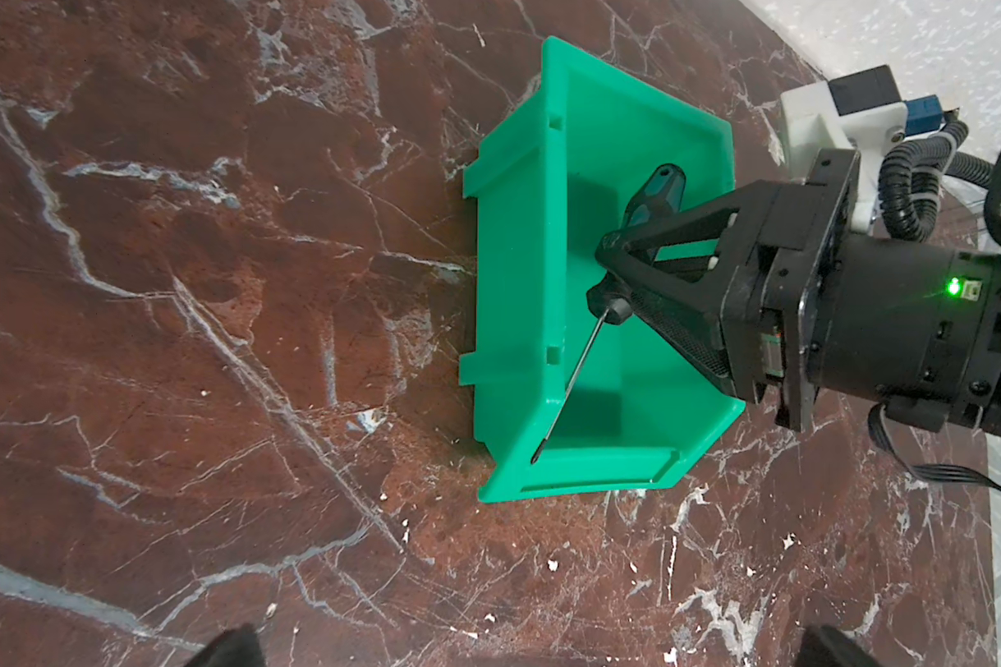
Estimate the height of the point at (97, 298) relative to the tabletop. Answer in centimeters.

0.0

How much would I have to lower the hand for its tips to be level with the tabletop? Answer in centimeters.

16.5

